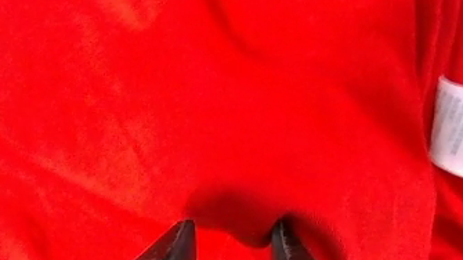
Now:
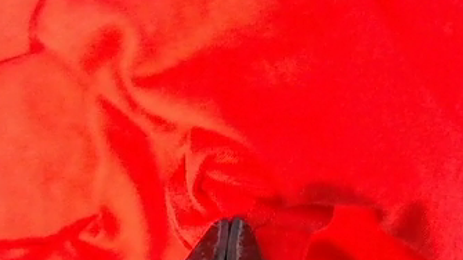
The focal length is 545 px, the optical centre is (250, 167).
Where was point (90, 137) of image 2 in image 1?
out of view
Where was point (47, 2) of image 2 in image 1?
out of view
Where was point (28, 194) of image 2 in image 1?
out of view
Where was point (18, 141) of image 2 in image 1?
out of view
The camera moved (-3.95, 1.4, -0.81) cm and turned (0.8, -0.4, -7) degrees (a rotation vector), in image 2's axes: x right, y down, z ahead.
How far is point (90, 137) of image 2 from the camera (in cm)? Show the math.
Match in image 1: out of view, so can't triangulate
Depth by eye ~ 20.6 cm
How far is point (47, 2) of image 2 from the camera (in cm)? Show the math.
Match in image 1: out of view, so can't triangulate
Depth by eye ~ 17.6 cm
